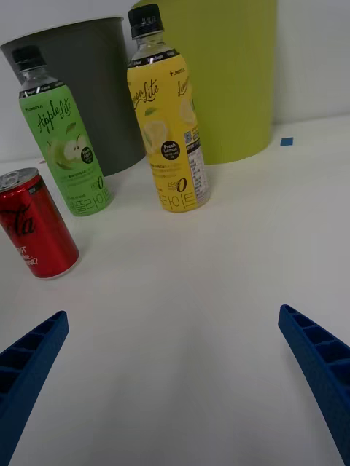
**Question:** Would a gripper starting at the left edge of the image have more or less risk of hitting the green apple bottle @ column 50, row 111 than one at the right edge?
1) more
2) less
**Answer:** 1)

**Question:** If something is placed just left of the green apple bottle @ column 50, row 111 in the picture, is it on the side of the green apple bottle @ column 50, row 111 that faces the yellow bottle @ column 160, row 86?
1) no
2) yes
**Answer:** 1)

**Question:** If something struck the gray bin @ column 95, row 62 on its right as seen in the photo, would the gray bin @ column 95, row 62 move toward the edge or the middle of the frame?
1) the middle
2) the edge
**Answer:** 2)

